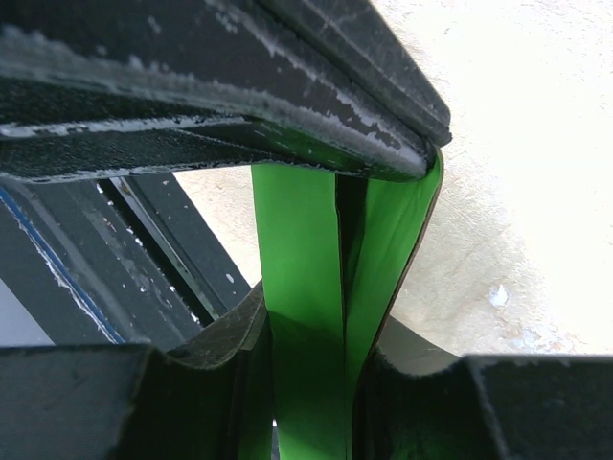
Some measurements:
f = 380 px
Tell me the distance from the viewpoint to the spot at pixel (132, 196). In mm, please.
204
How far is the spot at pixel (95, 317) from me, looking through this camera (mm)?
231
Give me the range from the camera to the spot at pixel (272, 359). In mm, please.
97
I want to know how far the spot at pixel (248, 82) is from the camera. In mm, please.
36
